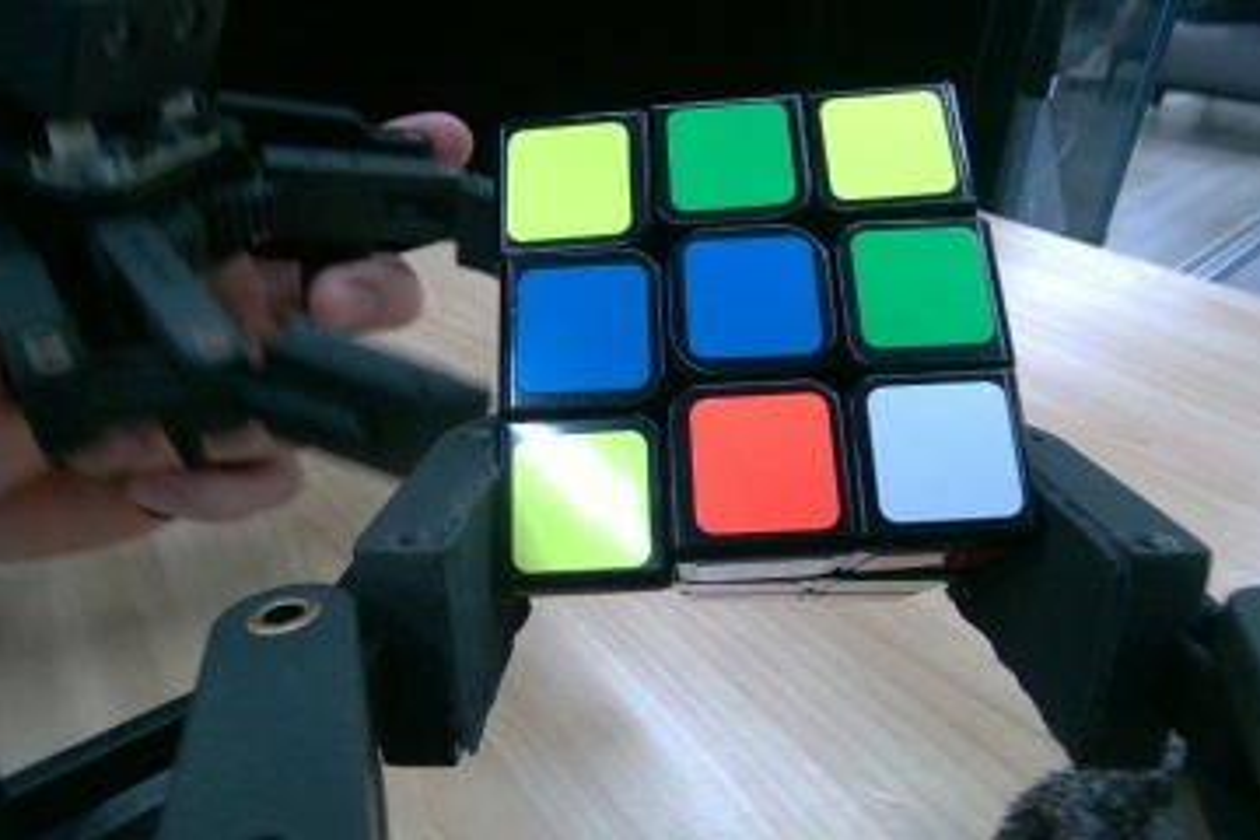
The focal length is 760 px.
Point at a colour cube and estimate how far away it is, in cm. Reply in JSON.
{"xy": [761, 446], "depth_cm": 8.5}
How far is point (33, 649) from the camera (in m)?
0.244
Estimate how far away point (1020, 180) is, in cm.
146.8
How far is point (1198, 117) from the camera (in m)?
2.931
